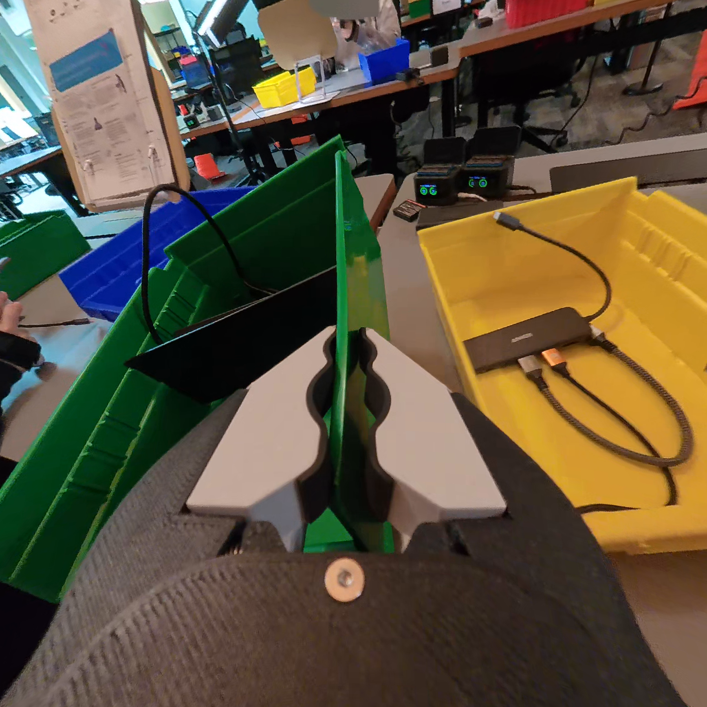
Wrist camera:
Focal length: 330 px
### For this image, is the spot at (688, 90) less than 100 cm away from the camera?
No.

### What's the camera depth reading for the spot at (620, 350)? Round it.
31 cm.

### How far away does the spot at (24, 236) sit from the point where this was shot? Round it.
75 cm.

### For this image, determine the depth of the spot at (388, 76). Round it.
161 cm.

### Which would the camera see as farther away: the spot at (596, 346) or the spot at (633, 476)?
The spot at (596, 346).

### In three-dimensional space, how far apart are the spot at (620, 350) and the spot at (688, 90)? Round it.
353 cm.

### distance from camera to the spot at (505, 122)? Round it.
285 cm.

